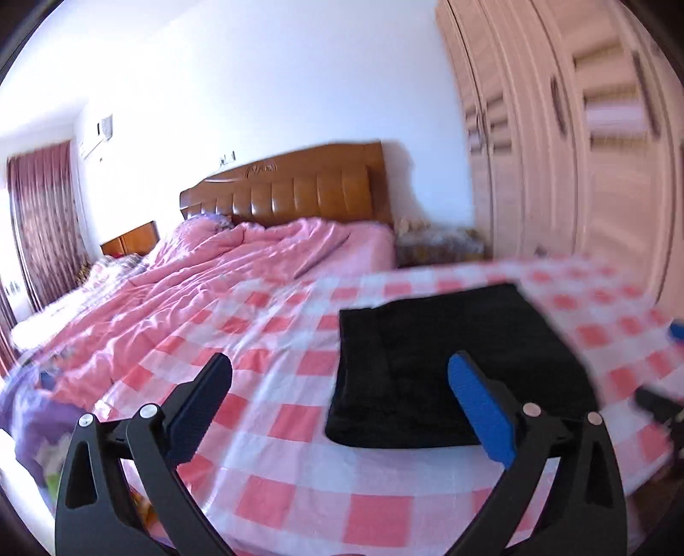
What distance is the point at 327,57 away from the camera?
1.44m

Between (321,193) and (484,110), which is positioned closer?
(484,110)

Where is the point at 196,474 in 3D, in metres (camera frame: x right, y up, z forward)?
(-0.162, -0.216, 0.203)

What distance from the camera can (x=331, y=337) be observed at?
421 mm

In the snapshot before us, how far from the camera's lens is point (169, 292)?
0.83 metres

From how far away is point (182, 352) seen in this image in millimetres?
427

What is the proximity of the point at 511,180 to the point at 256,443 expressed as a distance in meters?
1.36

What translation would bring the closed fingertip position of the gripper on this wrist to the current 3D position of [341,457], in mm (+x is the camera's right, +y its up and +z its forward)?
(1, -146, 97)

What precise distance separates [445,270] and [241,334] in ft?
1.53

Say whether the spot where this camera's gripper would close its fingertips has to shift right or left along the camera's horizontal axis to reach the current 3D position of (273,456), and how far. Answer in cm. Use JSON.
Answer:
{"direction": "left", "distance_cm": 7.3}

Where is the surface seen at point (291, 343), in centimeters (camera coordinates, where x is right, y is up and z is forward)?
(-8.2, -10.1, 42.5)

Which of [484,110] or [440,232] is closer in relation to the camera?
[484,110]

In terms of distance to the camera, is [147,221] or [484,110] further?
[147,221]

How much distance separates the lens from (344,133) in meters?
1.68

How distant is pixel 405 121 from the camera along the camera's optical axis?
157.4 cm

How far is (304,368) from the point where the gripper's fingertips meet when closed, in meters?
0.26

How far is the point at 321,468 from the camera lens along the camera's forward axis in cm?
21.8

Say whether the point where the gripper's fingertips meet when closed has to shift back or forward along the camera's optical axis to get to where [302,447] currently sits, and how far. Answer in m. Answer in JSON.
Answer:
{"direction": "forward", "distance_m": 0.114}

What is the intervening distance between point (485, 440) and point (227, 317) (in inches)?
22.17

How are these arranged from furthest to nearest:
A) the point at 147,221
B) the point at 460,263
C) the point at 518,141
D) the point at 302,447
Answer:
1. the point at 147,221
2. the point at 460,263
3. the point at 518,141
4. the point at 302,447

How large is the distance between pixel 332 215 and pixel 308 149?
53.0 cm

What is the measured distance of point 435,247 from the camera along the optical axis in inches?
59.24

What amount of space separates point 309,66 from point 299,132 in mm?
572

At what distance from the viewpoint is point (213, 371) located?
91 mm

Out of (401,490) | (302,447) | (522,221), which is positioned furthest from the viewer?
(522,221)

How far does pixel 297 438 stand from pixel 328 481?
0.07 meters

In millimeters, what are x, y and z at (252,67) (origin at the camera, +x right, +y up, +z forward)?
(-719, 1754, 1532)
